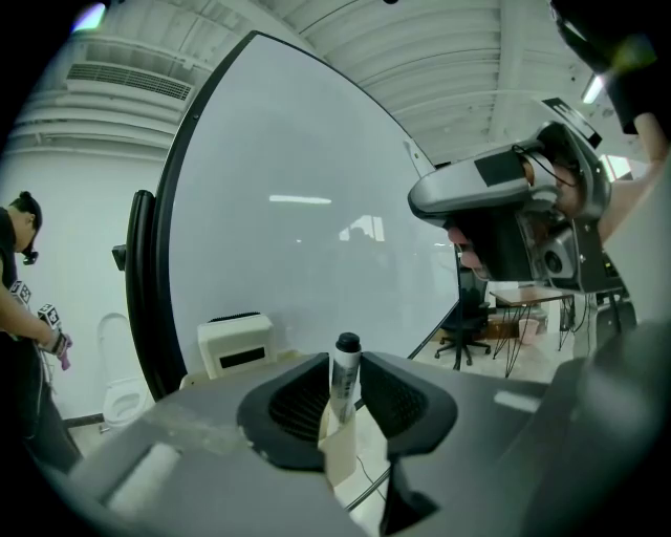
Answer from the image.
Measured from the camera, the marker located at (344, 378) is 9.8cm away.
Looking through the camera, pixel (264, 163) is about 16.5cm away.
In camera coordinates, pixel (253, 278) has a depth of 15.1cm.
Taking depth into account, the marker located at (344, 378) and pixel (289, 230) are 16.4cm apart.
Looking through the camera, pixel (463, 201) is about 8.1cm away.
